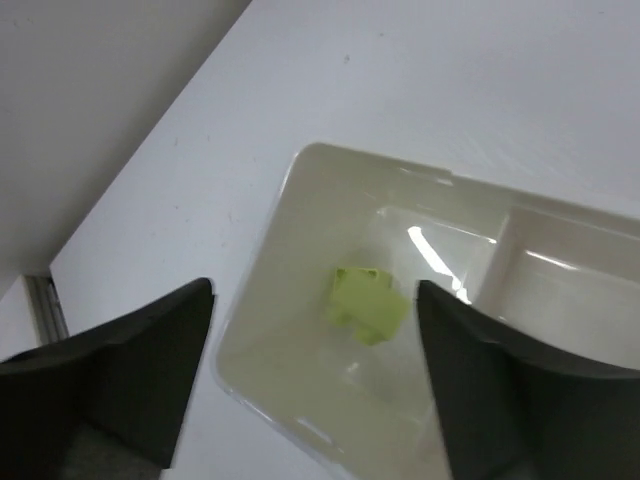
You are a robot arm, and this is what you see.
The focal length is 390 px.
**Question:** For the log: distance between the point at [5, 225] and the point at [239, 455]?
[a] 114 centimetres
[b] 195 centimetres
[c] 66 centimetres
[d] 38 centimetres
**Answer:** d

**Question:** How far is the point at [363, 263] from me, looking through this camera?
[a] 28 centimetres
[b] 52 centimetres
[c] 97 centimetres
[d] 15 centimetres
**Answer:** a

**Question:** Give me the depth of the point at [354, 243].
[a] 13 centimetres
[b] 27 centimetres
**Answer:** b

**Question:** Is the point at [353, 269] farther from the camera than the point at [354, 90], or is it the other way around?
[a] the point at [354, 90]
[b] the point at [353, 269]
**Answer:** a

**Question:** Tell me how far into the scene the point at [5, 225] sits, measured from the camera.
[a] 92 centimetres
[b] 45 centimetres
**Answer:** b

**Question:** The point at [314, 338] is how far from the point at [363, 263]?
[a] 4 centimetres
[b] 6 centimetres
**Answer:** b

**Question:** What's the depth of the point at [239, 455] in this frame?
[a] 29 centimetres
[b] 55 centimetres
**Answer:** a

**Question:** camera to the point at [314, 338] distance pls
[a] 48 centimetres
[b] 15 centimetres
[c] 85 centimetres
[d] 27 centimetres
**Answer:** d

